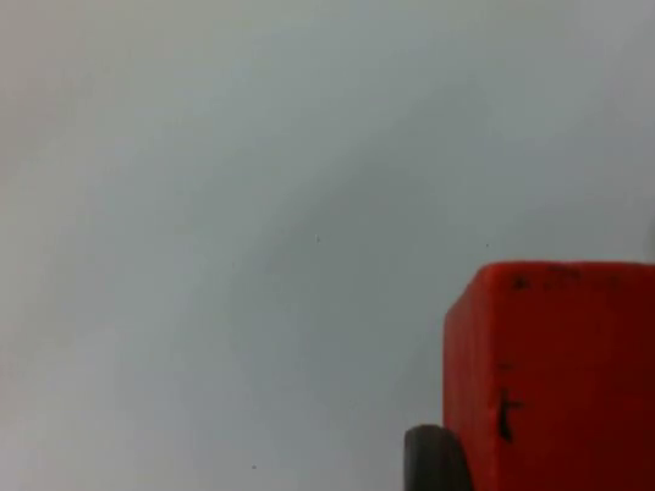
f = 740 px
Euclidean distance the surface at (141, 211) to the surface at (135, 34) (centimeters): 10
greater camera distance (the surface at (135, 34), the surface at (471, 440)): surface at (135, 34)
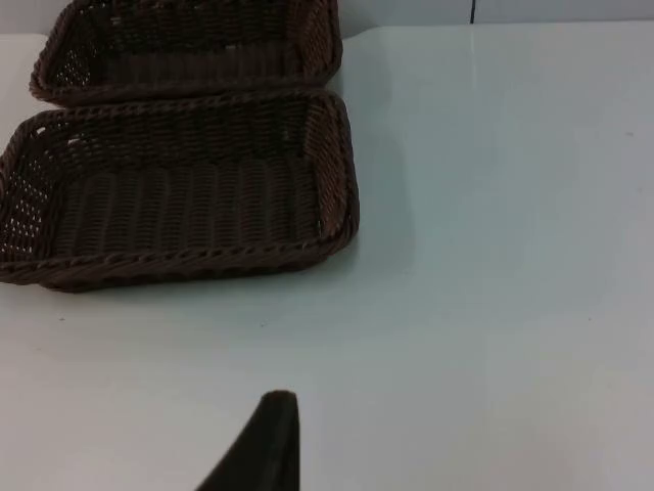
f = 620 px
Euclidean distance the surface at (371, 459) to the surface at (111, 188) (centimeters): 34
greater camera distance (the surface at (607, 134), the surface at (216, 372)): surface at (607, 134)
